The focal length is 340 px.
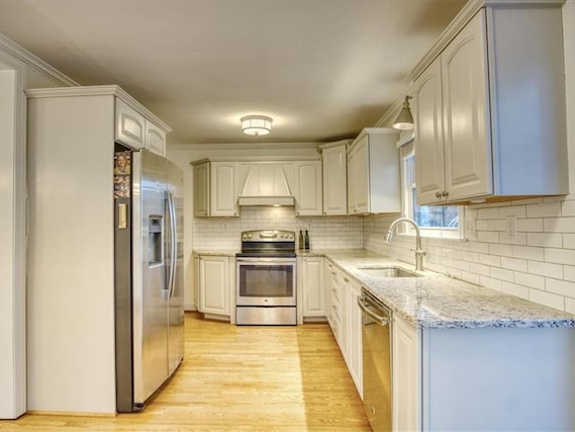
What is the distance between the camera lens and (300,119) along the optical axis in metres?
3.74

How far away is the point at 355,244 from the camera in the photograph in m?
4.81

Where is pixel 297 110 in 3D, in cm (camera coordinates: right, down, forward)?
(10, -107, 342)

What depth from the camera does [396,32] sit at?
6.71 feet

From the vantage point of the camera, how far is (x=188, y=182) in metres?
4.83

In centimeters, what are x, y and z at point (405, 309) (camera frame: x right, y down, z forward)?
(51, 40, 146)

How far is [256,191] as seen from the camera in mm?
4480

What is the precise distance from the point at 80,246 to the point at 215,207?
2371 millimetres

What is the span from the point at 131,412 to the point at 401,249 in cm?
257

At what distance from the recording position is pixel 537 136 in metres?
1.38

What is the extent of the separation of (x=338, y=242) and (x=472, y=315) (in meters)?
3.43

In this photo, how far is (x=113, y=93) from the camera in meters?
2.22

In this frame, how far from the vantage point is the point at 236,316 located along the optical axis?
13.7 feet

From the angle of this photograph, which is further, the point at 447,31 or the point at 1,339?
the point at 1,339

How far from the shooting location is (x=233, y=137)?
4.46 metres

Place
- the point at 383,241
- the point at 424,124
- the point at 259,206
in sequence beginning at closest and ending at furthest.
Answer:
the point at 424,124 → the point at 383,241 → the point at 259,206

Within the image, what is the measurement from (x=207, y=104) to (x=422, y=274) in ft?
7.92

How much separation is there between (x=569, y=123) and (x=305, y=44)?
147 centimetres

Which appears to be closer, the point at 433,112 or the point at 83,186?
the point at 433,112

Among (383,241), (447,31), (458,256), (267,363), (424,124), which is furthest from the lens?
(383,241)

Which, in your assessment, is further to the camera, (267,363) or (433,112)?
(267,363)

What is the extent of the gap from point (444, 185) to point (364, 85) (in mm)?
1493

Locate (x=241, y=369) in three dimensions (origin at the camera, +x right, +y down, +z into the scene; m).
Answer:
(-0.40, 1.33, 2.90)
